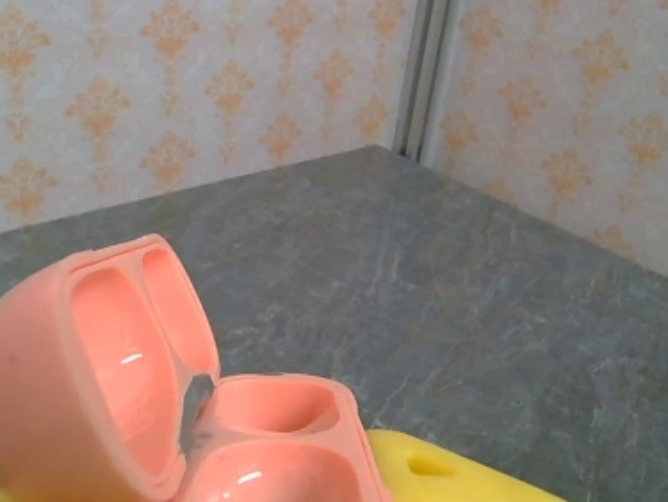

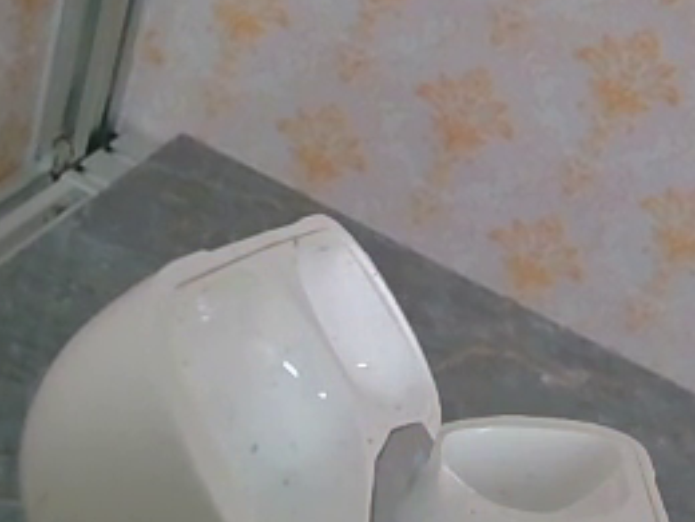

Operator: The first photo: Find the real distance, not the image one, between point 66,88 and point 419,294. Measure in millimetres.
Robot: 337
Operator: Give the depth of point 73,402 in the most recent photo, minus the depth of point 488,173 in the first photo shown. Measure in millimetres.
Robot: -778
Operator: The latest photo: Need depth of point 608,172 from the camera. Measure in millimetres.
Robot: 576
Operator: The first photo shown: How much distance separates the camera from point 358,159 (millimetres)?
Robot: 823
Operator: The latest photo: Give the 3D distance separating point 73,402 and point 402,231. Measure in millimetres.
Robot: 582
